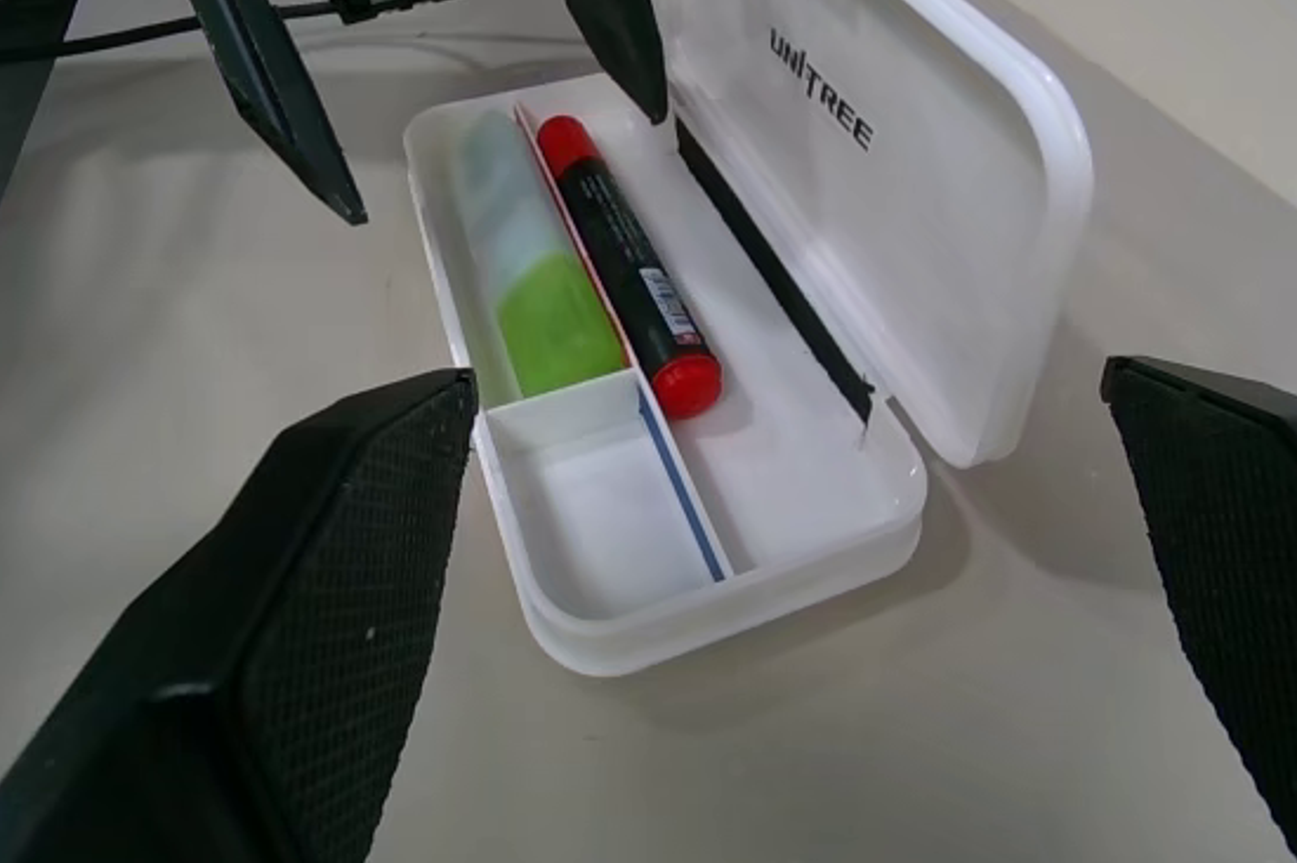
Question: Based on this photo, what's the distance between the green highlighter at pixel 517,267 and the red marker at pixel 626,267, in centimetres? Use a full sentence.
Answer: A straight line from the green highlighter at pixel 517,267 to the red marker at pixel 626,267 would be 2.7cm long.

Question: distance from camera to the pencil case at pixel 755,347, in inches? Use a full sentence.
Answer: The camera sees the pencil case at pixel 755,347 at a depth of 9.3in.

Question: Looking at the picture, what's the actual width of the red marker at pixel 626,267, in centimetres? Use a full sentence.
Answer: The span of the red marker at pixel 626,267 from edge to edge is 1.6cm.

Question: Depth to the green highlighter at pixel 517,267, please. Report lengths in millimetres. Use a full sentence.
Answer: Seen from the camera, the green highlighter at pixel 517,267 lies at a depth of 234mm.

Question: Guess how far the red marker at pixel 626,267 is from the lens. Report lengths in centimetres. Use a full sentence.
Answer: The red marker at pixel 626,267 has a depth from the camera of 23.4cm.

